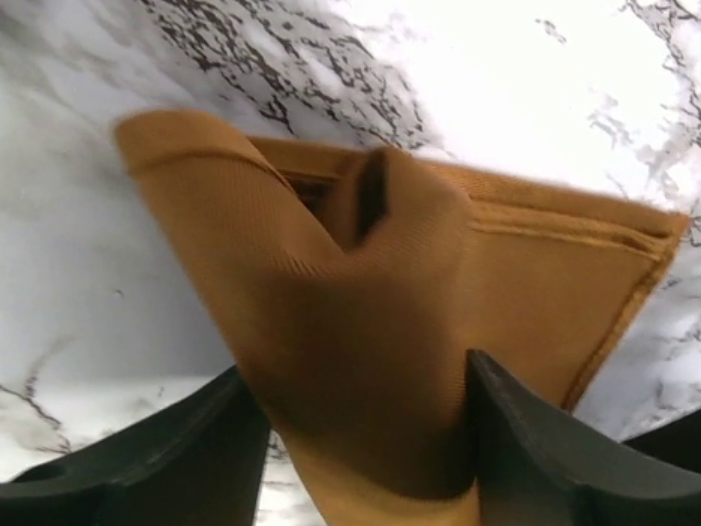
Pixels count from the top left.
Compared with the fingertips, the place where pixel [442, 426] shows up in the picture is lower.
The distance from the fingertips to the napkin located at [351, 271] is 0.048 m.
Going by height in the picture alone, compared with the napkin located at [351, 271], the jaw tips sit lower.
